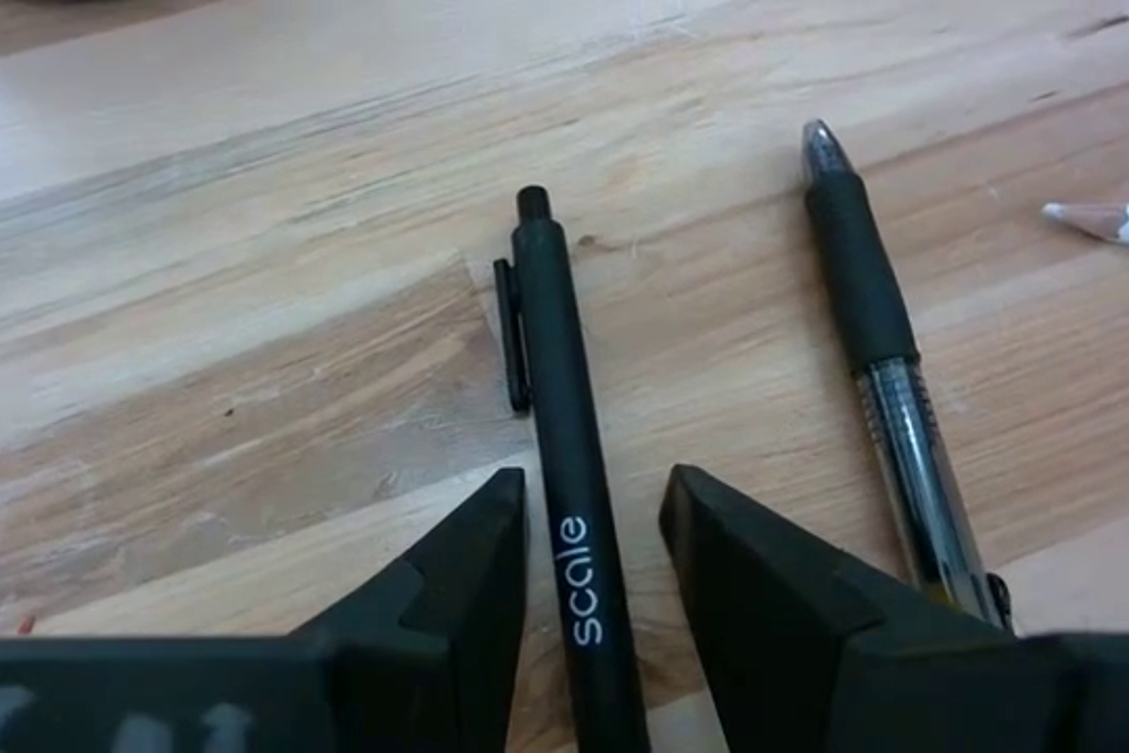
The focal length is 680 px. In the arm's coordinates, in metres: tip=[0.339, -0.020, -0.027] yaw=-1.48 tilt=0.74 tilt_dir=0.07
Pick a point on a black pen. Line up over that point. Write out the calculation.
Black pen: pixel (567, 461)
Going straight down, the gripper lands at: (598, 501)
Error right in the picture ≈ -0.006 m
Error up in the picture ≈ 0.005 m
Picture right, in the arm's axes = (cos(yaw), sin(yaw)) = (cos(-1.48), sin(-1.48)) = (0.091, -0.996)
Picture up, in the arm's axes = (-sin(yaw), cos(yaw)) = (0.996, 0.091)
Move = error right × picture right + error up × picture up = -0.006 × (0.091, -0.996) + 0.005 × (0.996, 0.091) = (0.004, 0.006) m
New position = tip + move = (0.339, -0.020) + (0.004, 0.006) = (0.343, -0.014) m
Distance to move = √(0.004² + 0.006²) = 0.007 m
Lined up to begin with (within 0.02 m)? 0.007 < 0.02, so yes
